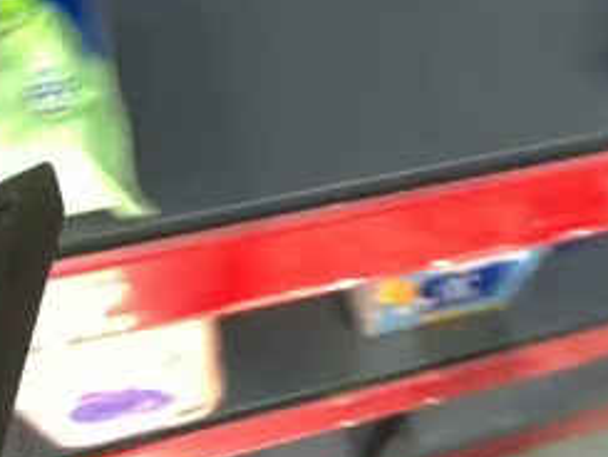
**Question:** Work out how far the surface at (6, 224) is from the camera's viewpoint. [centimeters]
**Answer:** 10.6 centimeters.

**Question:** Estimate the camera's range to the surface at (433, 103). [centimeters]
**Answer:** 36.0 centimeters.

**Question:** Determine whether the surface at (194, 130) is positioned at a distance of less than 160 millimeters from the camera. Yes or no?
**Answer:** No.

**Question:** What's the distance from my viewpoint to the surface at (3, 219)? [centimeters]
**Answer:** 10.7 centimeters.

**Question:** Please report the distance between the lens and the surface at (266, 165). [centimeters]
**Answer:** 34.3 centimeters.

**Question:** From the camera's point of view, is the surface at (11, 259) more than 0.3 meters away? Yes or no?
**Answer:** No.

